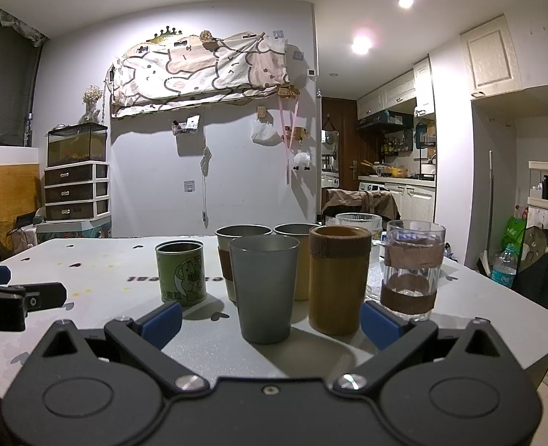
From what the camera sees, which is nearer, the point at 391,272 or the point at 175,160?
the point at 391,272

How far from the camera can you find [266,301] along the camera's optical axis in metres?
0.268

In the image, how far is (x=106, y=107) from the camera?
3.961 ft

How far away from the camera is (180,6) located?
1140 millimetres

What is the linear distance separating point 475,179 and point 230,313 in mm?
1723

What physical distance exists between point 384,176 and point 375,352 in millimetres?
2990

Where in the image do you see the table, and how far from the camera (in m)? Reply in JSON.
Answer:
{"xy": [100, 274], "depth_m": 0.462}

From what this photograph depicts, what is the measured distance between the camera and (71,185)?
1056mm

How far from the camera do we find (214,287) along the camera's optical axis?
434 millimetres

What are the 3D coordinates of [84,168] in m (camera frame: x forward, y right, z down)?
(1.061, -0.892, -0.267)

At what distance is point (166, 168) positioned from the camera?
51.51 inches

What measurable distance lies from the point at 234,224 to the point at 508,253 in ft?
5.138

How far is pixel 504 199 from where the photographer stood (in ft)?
4.625

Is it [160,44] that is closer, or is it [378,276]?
[378,276]

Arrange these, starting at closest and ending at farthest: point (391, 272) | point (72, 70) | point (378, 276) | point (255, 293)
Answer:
point (255, 293) → point (391, 272) → point (378, 276) → point (72, 70)

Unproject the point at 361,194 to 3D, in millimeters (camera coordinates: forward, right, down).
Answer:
(1385, 455, -149)

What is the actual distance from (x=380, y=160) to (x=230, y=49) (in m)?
2.799

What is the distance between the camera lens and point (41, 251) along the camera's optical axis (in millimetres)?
586
